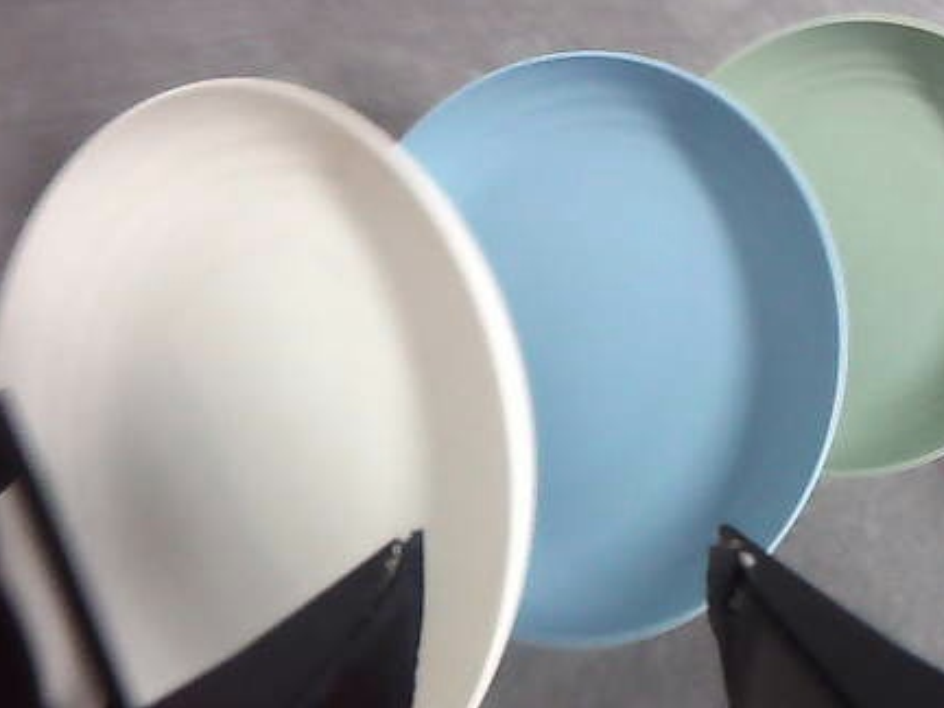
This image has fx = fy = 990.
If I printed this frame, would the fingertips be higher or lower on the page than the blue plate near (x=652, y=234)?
Lower.
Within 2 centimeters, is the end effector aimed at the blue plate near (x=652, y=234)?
No.
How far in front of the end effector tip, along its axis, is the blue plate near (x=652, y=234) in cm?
22.9 centimeters.
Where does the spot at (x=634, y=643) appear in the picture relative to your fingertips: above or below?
Below.
